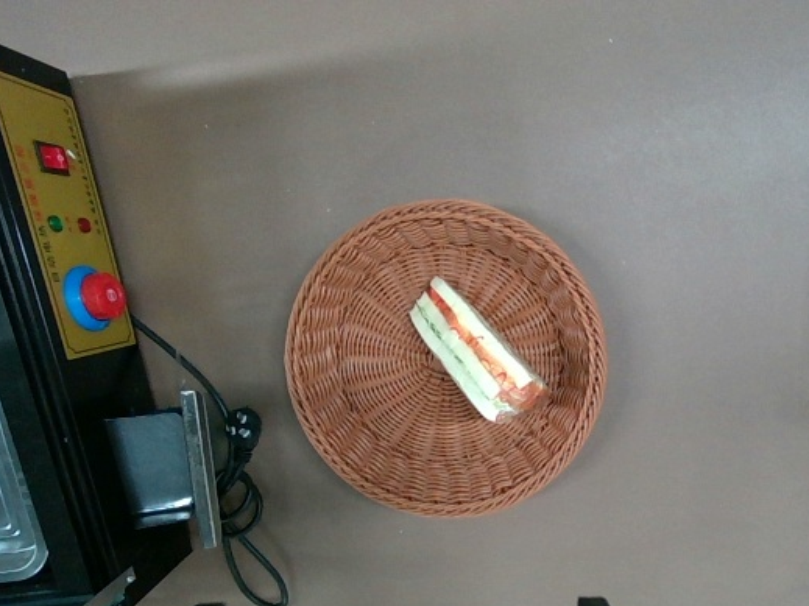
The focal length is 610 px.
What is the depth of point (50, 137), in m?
0.505
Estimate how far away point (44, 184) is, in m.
0.489
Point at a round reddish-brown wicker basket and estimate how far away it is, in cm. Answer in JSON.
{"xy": [381, 408], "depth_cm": 59.3}
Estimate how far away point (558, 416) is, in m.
0.567
